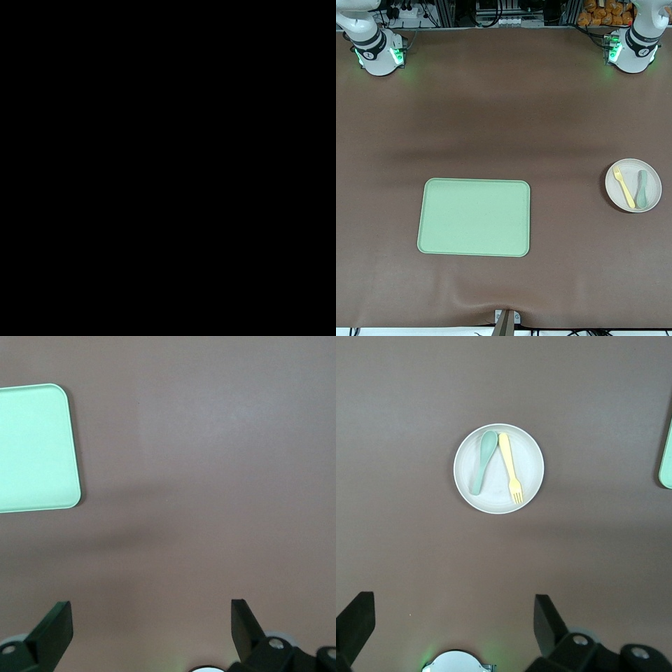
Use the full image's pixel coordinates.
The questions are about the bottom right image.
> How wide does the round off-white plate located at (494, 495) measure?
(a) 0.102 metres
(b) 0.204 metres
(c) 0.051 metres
(b) 0.204 metres
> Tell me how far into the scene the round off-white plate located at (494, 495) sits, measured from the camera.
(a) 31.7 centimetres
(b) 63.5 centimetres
(b) 63.5 centimetres
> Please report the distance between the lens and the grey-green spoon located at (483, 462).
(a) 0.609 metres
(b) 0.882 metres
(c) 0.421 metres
(a) 0.609 metres
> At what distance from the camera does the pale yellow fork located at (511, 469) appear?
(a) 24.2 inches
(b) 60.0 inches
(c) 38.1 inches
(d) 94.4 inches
(a) 24.2 inches
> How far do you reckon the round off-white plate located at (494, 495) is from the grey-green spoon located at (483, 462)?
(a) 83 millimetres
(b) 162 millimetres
(a) 83 millimetres
